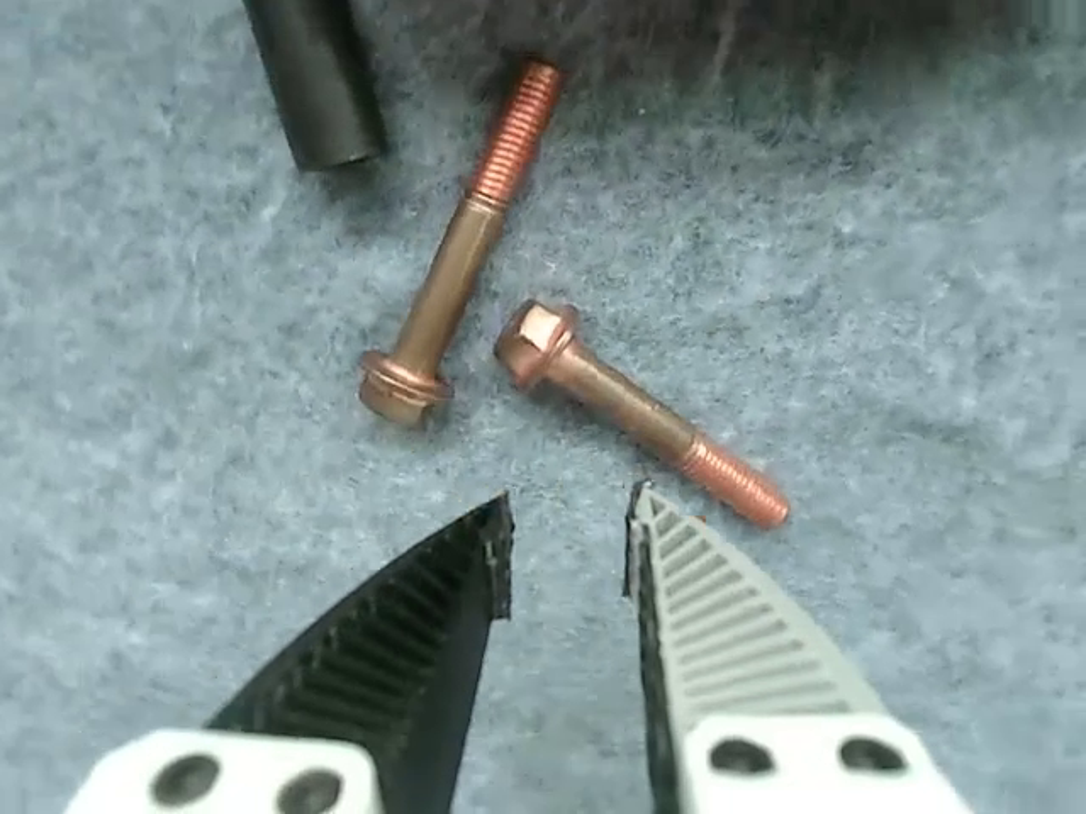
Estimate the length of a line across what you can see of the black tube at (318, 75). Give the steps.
Physical span ≈ 1.8 cm
Endpoints: (272, 90), (368, 60)
Span in the image = √((368 - 272)² + (90 - 60)²) = 101 px
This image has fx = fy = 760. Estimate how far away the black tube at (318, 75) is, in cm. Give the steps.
Distance = focal length · physical span / span in the image = 760 · 1.8 / 101 = 13.5 cm
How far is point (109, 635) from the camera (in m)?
0.18
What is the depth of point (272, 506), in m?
0.17
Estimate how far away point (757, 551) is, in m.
0.18
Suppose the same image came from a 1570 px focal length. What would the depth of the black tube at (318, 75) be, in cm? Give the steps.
Distance = focal length · physical span / span in the image = 1570 · 1.8 / 101 = 28.0 cm
